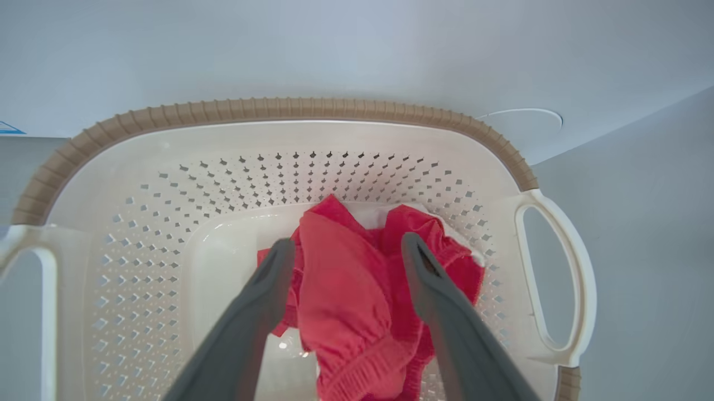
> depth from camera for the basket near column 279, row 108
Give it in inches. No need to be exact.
6 in
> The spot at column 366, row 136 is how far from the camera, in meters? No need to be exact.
0.17 m
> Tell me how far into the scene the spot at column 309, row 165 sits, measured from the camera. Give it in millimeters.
194 mm
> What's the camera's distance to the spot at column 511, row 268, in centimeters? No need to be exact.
18 cm
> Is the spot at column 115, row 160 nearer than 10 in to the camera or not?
yes
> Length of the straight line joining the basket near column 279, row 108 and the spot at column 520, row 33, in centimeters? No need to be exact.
13 cm
